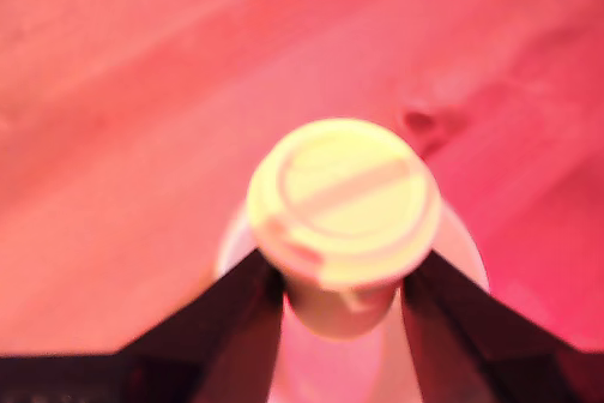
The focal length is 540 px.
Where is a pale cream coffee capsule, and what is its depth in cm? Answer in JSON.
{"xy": [346, 208], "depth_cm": 9.6}
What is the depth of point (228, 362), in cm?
8.8
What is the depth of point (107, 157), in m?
0.27
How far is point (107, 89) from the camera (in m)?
0.28
